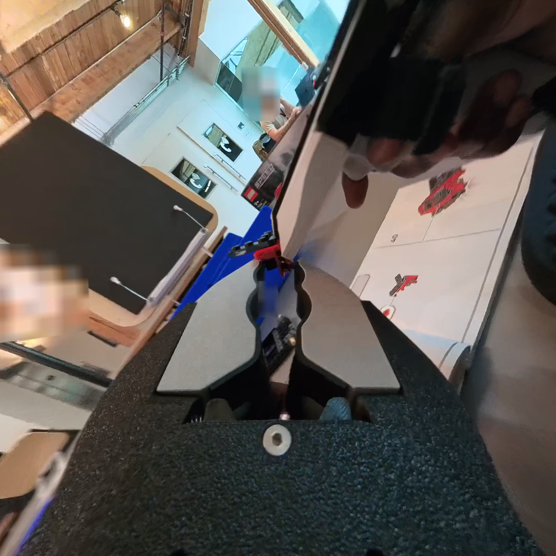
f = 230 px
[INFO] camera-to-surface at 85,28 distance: 3.033 meters.
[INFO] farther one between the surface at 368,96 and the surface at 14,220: The surface at 14,220.
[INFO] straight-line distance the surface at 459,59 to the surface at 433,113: 0.022 meters.
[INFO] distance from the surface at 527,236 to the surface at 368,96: 0.136 meters.
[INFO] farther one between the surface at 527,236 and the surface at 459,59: The surface at 527,236.
